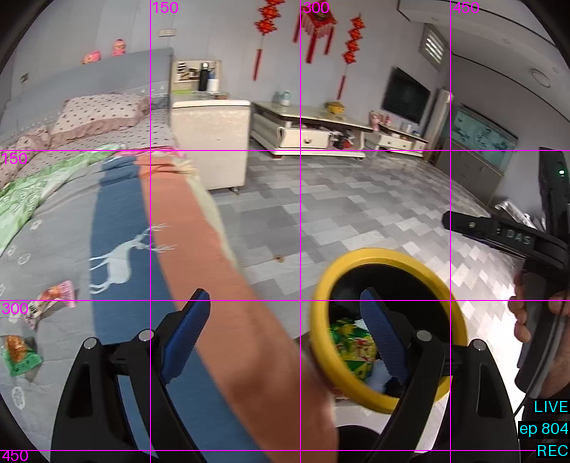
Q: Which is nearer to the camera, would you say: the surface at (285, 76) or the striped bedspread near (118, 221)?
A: striped bedspread near (118, 221)
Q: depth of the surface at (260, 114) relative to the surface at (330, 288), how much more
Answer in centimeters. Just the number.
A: 180.5
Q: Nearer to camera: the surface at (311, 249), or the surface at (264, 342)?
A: surface at (264, 342)
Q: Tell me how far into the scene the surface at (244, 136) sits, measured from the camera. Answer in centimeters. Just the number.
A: 118.4
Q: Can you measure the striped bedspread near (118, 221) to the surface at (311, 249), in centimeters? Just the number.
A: 92.8
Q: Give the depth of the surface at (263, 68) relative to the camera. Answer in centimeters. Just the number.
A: 188.1
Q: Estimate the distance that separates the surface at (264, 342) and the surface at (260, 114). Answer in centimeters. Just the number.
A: 232.1
